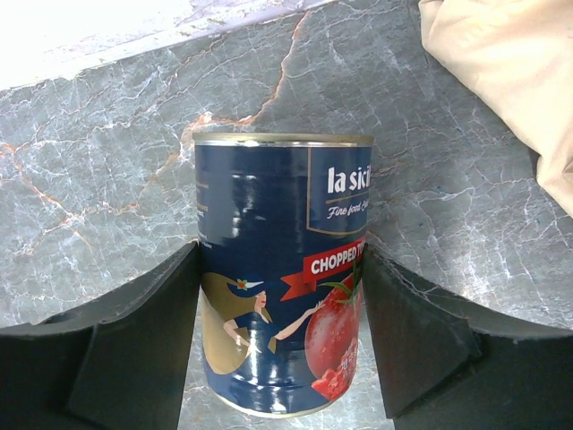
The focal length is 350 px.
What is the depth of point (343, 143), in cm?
11.4
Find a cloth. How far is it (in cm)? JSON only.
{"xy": [508, 48], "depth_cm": 13.4}
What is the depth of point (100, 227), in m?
0.245
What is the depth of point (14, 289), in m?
0.293
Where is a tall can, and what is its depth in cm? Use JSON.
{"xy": [283, 197], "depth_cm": 11.2}
